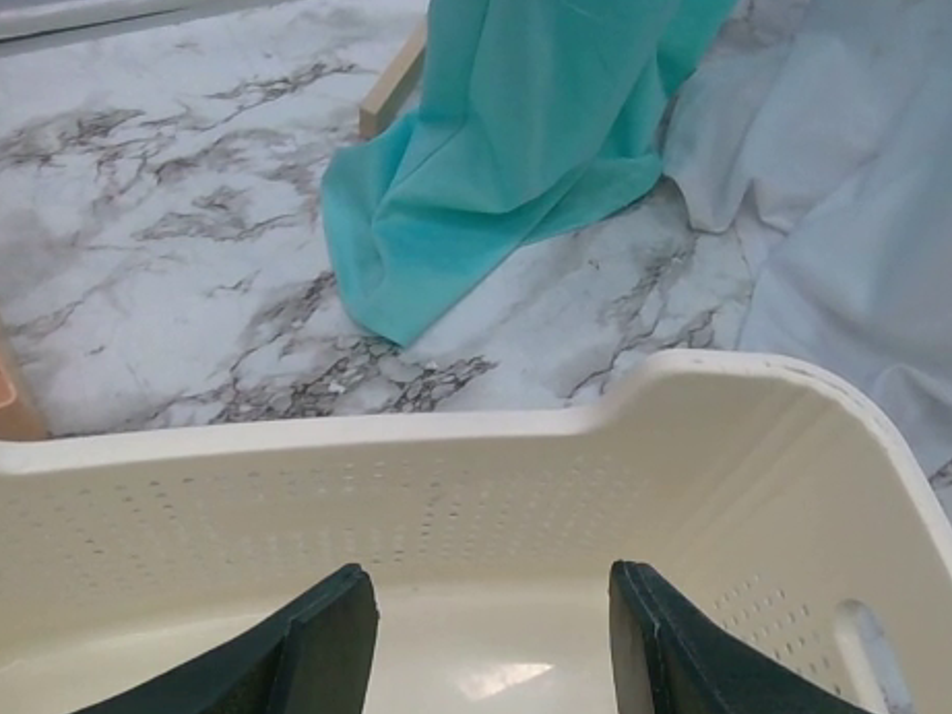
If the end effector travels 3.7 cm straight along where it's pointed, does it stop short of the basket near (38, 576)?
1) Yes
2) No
1)
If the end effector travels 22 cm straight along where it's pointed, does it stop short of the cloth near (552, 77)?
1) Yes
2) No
1)
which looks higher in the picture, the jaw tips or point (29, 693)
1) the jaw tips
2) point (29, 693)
1)
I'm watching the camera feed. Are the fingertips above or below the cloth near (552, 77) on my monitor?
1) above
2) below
2)
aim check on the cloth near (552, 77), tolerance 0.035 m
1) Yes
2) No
2)
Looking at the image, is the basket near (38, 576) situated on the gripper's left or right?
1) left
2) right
1)
